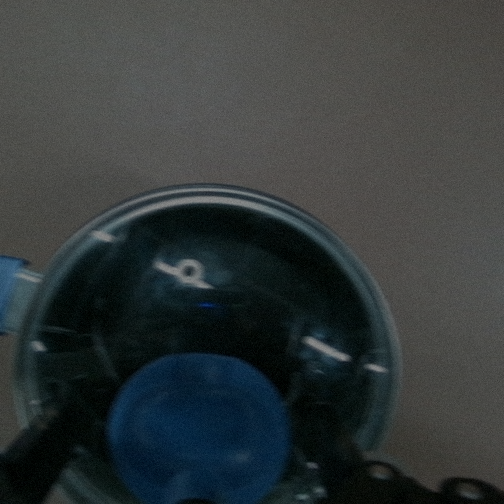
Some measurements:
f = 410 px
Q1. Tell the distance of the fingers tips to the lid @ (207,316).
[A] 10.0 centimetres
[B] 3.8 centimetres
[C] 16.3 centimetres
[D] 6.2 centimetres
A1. [B] 3.8 centimetres

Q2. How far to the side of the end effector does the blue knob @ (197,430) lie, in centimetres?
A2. right: 0.3 centimetres

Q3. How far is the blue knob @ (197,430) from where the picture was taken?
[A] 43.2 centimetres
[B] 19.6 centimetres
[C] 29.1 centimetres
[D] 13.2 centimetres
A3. [D] 13.2 centimetres

